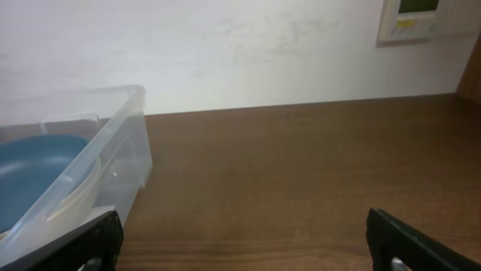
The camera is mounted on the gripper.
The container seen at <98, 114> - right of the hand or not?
No

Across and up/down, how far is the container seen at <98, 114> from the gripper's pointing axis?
9.1 inches to the left, then 2.5 inches down

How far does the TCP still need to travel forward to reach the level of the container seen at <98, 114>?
~11.9 inches

